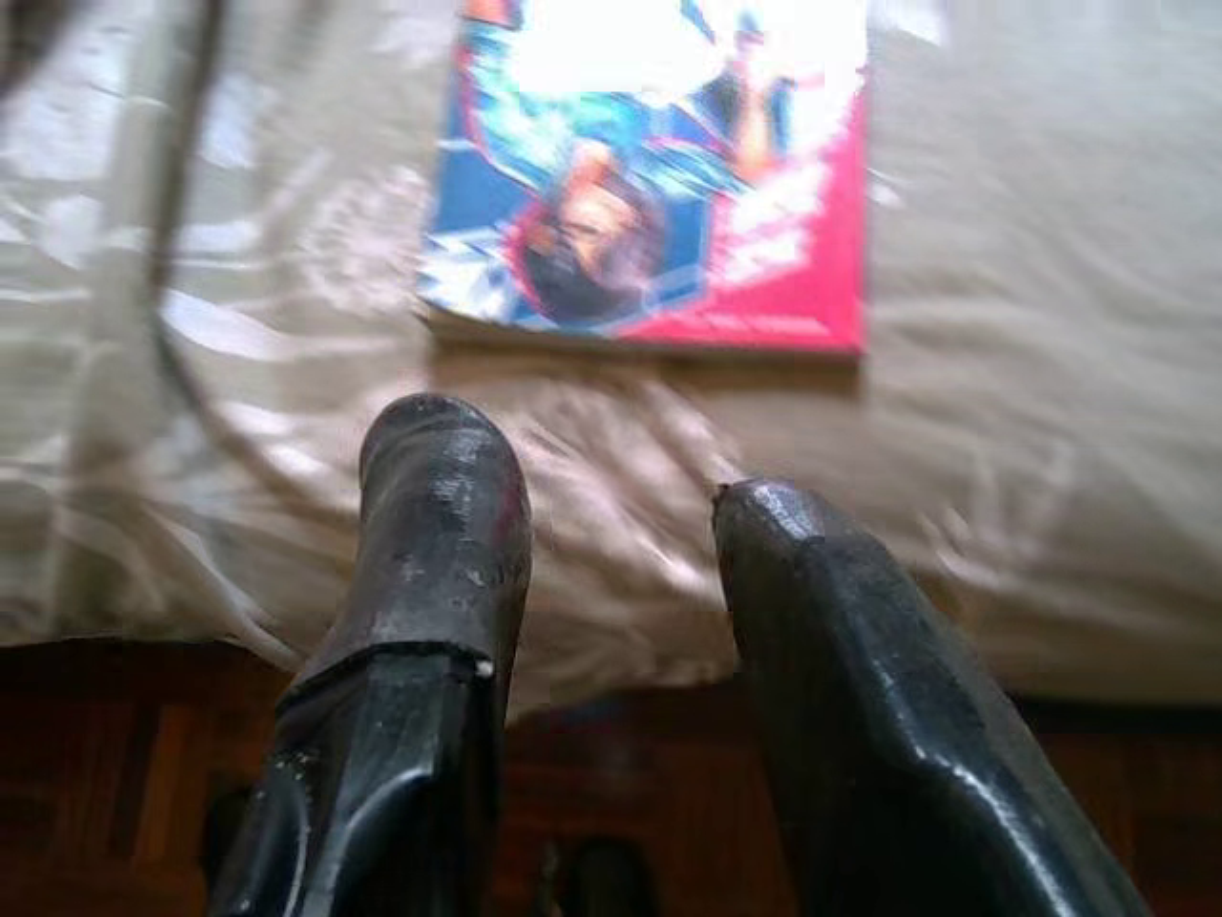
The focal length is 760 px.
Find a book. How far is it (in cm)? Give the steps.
Position in the image: (659, 180)
Endpoints: (436, 171), (865, 178)
Apparent size = sqrt((865 - 436)^2 + (178 - 171)^2) = 429 px
Actual size: about 15.5 cm
Distance from the camera = focal length * actual size / apparent size = 760 * 15.5 / 429 = 27.5 cm
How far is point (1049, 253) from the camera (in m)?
0.263
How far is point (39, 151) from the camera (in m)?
0.290
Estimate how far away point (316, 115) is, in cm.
29.3
